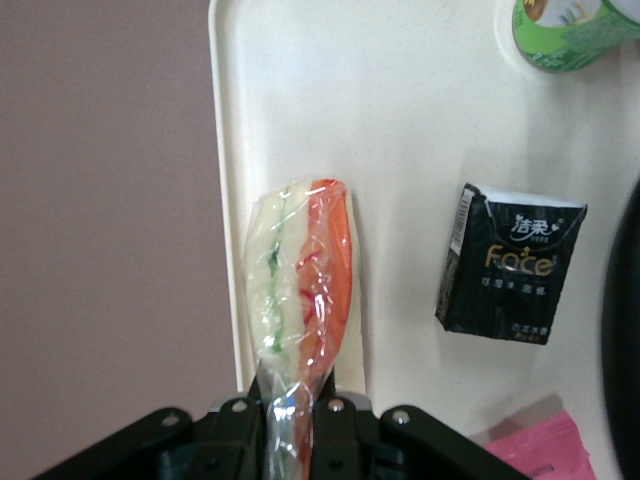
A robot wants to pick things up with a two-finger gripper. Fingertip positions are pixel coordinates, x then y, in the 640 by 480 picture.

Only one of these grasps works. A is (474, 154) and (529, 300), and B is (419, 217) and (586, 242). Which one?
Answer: B

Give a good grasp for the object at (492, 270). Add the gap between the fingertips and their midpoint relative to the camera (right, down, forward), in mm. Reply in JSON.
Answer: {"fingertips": [[422, 204], [576, 269]], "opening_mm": 89, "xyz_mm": [92, -2, 202]}

